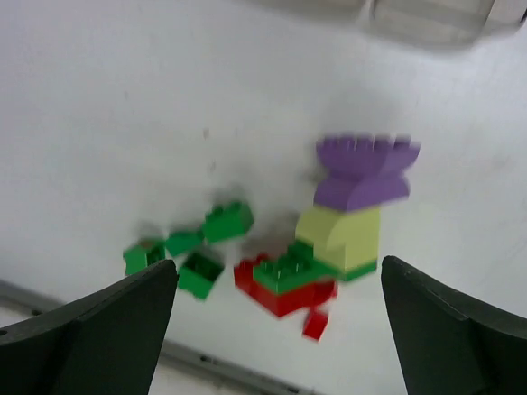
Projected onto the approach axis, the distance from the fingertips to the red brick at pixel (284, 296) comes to 39 millimetres.
